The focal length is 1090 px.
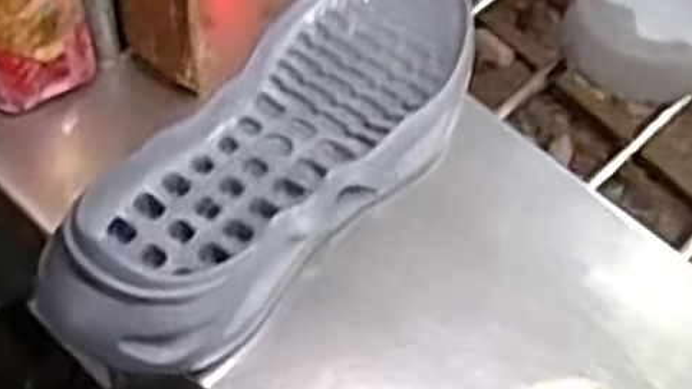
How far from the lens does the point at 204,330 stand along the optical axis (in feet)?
1.703

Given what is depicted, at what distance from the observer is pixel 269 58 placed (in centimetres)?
61.7

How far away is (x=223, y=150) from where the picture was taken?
0.580 m

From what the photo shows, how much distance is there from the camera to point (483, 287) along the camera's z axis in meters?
0.591

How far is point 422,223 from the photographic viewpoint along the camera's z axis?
603 mm

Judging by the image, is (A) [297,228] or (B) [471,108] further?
(B) [471,108]

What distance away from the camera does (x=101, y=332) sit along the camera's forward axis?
50.0 centimetres

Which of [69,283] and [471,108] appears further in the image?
[471,108]

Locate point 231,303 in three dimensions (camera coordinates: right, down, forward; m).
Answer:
(-0.055, 0.052, 0.525)

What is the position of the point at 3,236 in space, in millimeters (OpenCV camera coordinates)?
(-231, 28, 735)

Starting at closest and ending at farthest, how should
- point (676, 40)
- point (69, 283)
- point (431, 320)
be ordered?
point (69, 283), point (431, 320), point (676, 40)

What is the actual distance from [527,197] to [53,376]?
31.13 inches

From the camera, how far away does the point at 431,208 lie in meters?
0.608

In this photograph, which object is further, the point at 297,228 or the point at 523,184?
the point at 523,184

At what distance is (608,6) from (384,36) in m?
0.137

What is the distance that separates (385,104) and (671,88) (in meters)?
0.190

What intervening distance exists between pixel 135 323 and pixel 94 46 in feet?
0.618

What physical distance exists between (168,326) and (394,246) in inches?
5.54

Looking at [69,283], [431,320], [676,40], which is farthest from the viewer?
[676,40]

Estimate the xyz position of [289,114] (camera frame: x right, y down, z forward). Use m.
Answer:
(-0.032, -0.045, 0.604)

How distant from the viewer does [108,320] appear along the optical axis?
50.0 centimetres

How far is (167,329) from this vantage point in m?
0.510

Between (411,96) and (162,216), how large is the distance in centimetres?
16.6
